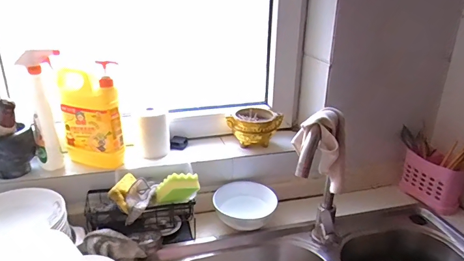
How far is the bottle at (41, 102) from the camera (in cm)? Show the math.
Endpoints: (39, 49), (45, 170)
Actual size ≈ 26.1 cm
Apparent size = √((45 - 39)² + (170 - 49)²) = 121 px
Focal length ≈ 370 px
Depth = focal length · actual size / apparent size = 370 · 26.1 / 121 = 79.8 cm
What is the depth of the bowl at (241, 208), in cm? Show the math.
Endpoints: (212, 203), (277, 203)
Actual size ≈ 15.4 cm
Apparent size = 277 - 212 = 65 px
Depth = focal length · actual size / apparent size = 370 · 15.4 / 65 = 87.7 cm
